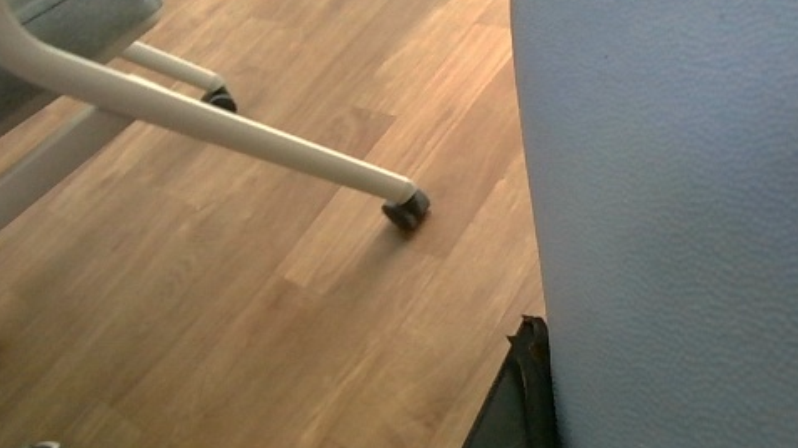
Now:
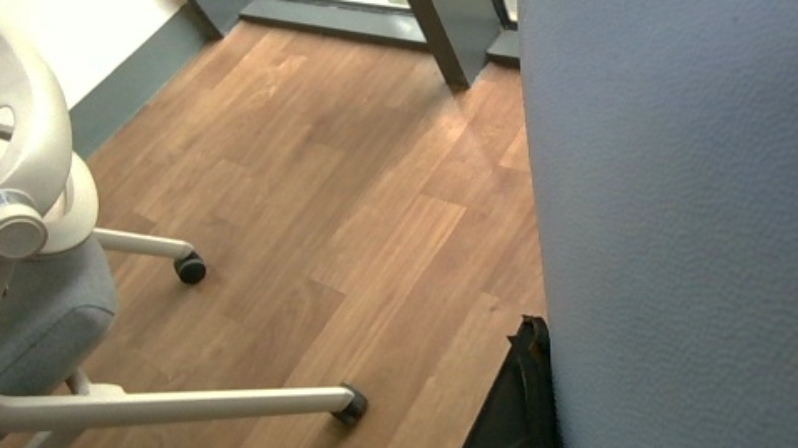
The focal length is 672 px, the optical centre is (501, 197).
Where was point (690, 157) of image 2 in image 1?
moved
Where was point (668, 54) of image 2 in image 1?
moved
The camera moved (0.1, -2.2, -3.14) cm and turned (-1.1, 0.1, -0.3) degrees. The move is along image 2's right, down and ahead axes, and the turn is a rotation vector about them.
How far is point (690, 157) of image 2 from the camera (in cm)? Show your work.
Match in image 1: it moved, so can't triangulate
Depth ≈ 6.7 cm
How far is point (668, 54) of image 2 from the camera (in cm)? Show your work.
Match in image 1: it moved, so can't triangulate
Depth ≈ 6.8 cm
